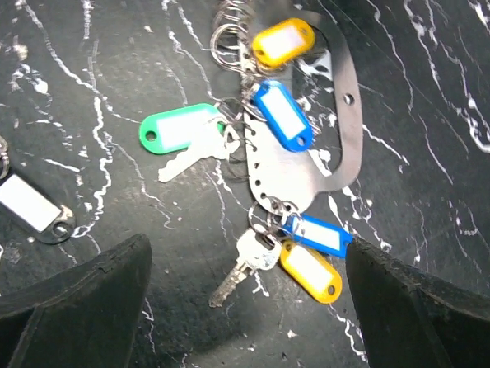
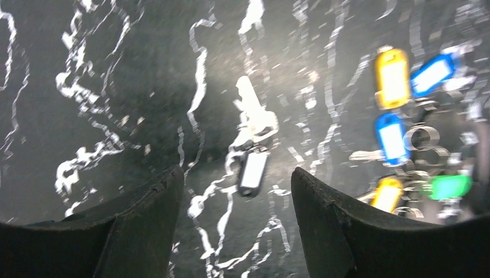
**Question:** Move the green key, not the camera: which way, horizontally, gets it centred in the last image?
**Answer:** left

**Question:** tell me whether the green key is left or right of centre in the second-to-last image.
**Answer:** left

